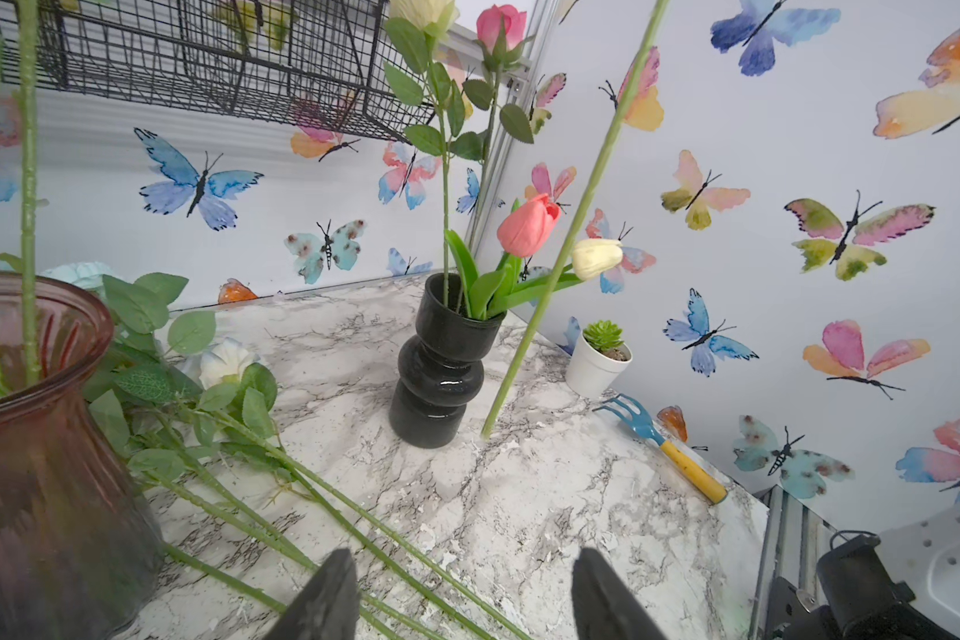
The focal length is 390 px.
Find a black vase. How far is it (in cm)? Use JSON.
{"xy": [442, 352], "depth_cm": 40.1}
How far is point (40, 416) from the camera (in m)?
0.170
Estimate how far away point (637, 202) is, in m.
0.699
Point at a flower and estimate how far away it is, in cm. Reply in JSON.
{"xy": [528, 226], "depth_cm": 26.6}
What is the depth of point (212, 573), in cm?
30.7
